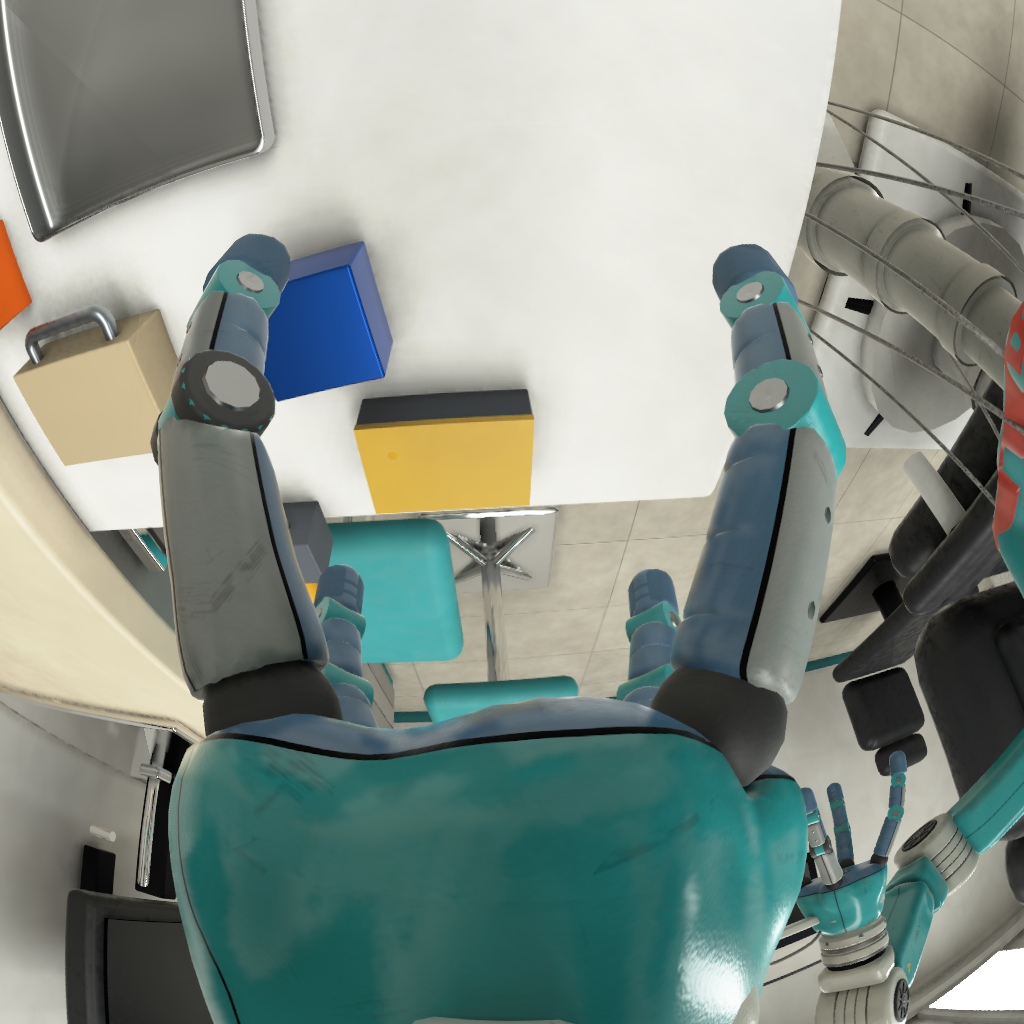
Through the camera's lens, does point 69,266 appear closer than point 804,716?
Yes

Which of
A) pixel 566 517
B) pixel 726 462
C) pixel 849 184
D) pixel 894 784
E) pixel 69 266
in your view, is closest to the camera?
pixel 726 462

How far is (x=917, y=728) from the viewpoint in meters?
2.22

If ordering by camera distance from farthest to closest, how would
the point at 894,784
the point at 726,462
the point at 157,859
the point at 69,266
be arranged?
the point at 157,859 > the point at 894,784 > the point at 69,266 > the point at 726,462

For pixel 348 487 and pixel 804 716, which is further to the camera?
pixel 804 716

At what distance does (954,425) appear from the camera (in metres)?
1.48

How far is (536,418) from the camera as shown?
0.40 meters

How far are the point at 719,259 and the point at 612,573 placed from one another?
2078 mm

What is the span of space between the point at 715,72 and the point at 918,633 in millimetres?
3108

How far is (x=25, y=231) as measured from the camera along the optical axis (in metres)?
0.20

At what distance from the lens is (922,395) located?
1.27 metres

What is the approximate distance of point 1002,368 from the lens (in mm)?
317

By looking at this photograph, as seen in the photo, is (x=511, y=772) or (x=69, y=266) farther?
(x=69, y=266)

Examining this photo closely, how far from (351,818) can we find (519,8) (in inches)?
13.14

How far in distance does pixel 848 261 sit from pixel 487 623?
1.46 metres

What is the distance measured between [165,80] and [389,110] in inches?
5.88

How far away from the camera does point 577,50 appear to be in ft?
0.64

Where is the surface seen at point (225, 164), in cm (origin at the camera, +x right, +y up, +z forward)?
(-17.8, 21.6, 21.9)

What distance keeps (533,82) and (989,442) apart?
1.17m

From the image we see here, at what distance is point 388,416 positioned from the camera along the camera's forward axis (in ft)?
1.15

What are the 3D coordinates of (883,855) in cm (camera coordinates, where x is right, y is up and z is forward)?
(29.8, -27.6, 25.0)

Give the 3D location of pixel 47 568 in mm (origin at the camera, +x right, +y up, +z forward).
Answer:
(-521, -63, 382)

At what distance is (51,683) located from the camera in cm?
63.9
